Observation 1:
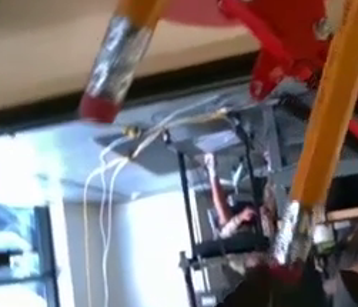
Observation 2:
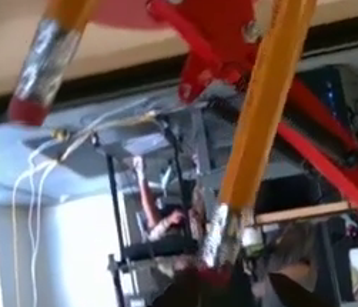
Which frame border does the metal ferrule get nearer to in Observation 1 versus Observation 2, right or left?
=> Right.
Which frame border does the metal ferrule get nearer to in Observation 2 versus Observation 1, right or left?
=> Left.
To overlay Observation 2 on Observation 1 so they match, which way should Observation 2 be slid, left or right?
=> Right.
